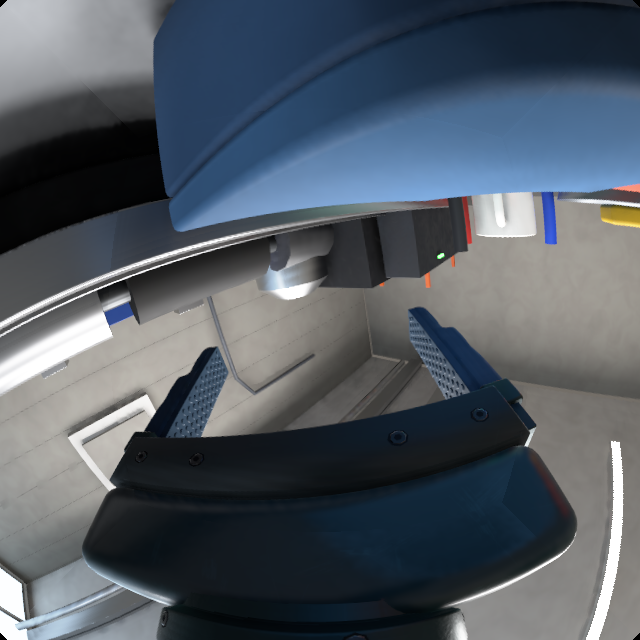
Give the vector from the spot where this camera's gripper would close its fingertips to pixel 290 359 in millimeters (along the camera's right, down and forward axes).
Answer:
(-483, 638, 4248)

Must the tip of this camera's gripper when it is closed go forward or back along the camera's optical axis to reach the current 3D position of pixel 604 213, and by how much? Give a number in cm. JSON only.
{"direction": "back", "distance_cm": 9.2}

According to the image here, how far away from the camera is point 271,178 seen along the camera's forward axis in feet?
0.091

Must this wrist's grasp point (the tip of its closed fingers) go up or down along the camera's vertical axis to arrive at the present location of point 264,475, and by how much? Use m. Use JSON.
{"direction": "down", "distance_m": 0.021}

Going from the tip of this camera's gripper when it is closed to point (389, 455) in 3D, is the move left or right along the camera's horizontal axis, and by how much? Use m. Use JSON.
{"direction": "right", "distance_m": 0.019}

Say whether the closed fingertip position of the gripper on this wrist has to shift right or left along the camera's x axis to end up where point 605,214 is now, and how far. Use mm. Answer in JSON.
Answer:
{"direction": "right", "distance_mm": 122}

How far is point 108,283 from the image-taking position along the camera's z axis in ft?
0.931

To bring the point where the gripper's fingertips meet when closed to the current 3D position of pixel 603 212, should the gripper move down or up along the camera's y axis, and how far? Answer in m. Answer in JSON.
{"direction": "up", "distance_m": 0.059}

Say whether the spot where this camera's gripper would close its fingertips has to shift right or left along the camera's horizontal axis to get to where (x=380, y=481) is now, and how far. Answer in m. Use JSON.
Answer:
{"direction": "right", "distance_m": 0.016}

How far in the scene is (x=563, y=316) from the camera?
3.090 meters

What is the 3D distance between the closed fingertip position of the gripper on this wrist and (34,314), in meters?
0.366

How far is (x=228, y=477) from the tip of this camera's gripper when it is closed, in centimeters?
10.4

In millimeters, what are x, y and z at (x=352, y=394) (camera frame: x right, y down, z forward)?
(622, 1426, 5008)

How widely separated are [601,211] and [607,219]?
0.39 inches

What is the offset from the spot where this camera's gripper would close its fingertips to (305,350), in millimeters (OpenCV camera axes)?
(-246, 513, 4478)

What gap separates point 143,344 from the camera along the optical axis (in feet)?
8.822

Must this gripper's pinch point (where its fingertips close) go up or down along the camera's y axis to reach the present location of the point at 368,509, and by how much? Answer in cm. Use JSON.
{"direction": "down", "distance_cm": 2.1}

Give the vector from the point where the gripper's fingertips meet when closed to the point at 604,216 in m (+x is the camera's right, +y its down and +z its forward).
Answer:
(0.123, -0.057, -0.091)
